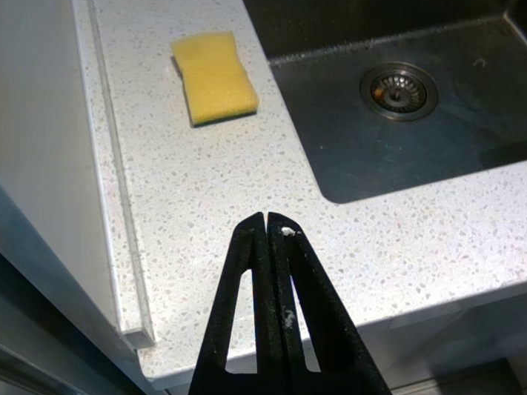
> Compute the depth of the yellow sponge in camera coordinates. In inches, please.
16.4
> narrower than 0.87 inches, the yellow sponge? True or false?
False.
